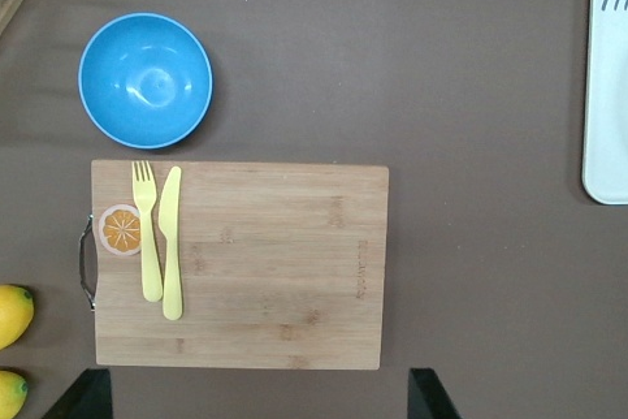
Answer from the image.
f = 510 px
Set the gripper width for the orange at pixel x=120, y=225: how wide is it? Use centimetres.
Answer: Somewhere near 4.7 cm.
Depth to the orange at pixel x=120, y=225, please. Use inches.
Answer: About 22.1 in from the camera.
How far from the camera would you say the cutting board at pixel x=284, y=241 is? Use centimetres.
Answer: Its depth is about 56.9 cm.
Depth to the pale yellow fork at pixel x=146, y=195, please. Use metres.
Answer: Roughly 0.555 m.
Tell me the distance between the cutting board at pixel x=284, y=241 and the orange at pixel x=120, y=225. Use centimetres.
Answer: Approximately 18.4 cm.
